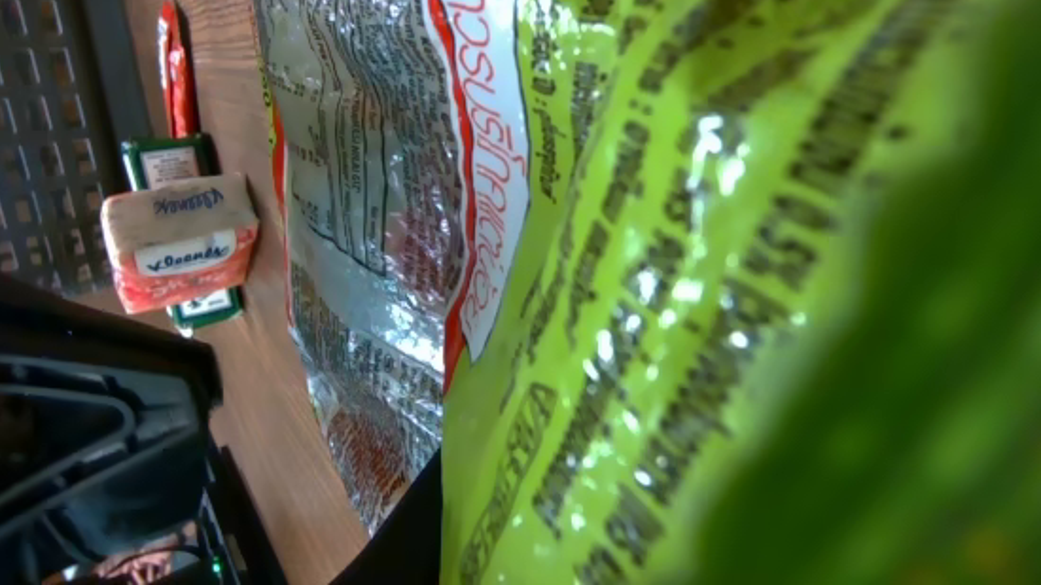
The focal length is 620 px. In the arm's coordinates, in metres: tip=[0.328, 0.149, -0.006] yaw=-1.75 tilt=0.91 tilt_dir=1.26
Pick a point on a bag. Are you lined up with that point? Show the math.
Bag: pixel (678, 188)
Where the gripper would land, going straight down: (519, 467)
Gap right in the picture ≈ 0.034 m
Gap up in the picture ≈ 0.052 m
Picture right, in the arm's axes = (cos(yaw), sin(yaw)) = (cos(-1.75), sin(-1.75)) = (-0.178, -0.984)
Picture up, in the arm's axes = (-sin(yaw), cos(yaw)) = (0.984, -0.178)
Move = gap right * picture right + gap up * picture up = 0.034 * (-0.178, -0.984) + 0.052 * (0.984, -0.178) = (0.045, -0.043) m
Target = tip + move = (0.328, 0.149) + (0.045, -0.043) = (0.373, 0.106) m
Length of the move = sqrt(0.045^2 + (-0.043)^2) = 0.062 m
Lined up (within 0.02 m)? 0.062 >= 0.02, so no
